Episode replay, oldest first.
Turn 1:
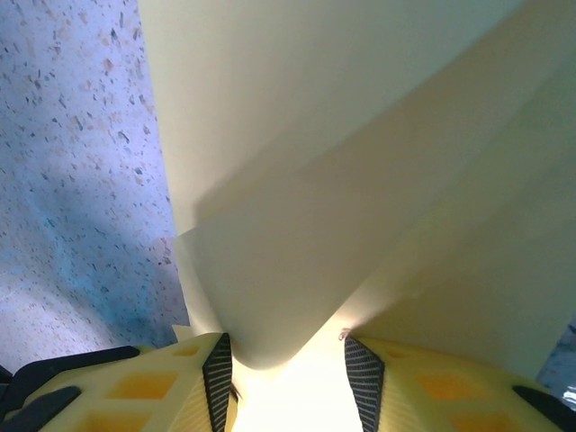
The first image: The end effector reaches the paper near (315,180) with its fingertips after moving 4 millimeters to the right, 47 millimeters up and 1 millimeter forward.
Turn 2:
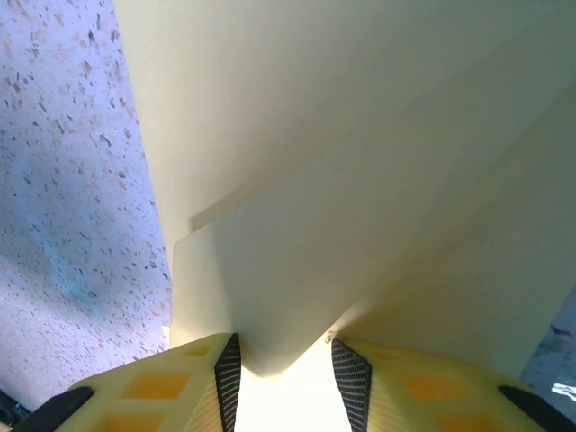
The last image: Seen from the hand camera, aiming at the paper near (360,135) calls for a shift up.
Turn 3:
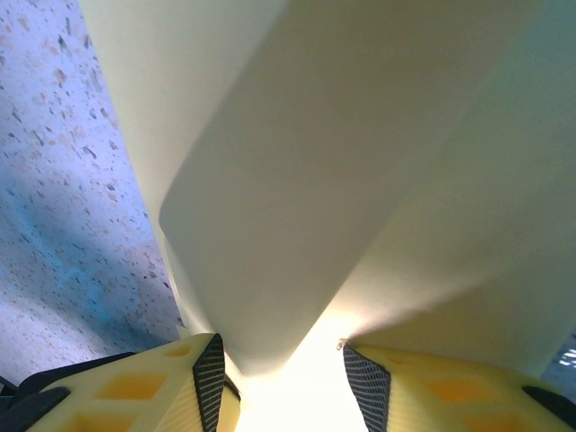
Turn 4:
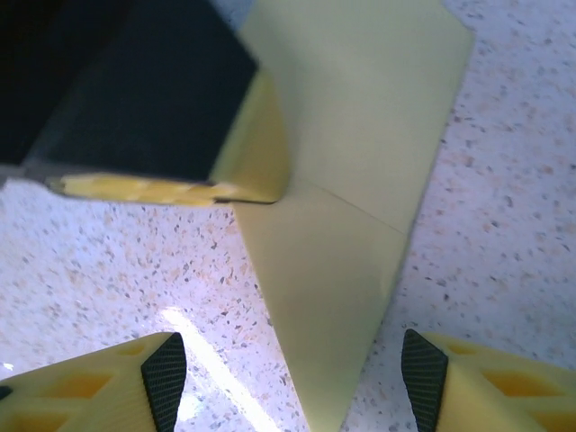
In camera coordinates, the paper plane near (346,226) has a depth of 146 millimeters.
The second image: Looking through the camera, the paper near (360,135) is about 62 millimeters away.
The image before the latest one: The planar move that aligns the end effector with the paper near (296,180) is 0 millimeters to the right and 49 millimeters up.
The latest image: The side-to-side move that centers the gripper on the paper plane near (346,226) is 22 millimeters to the right.
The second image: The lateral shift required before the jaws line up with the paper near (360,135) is 11 millimeters to the right.
